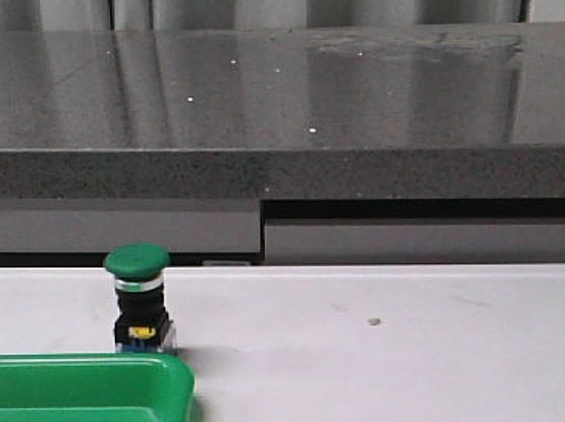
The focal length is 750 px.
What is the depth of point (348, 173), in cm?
55.9
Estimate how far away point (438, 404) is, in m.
0.44
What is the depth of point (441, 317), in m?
0.53
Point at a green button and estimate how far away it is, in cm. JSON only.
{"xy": [133, 260], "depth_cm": 43.7}
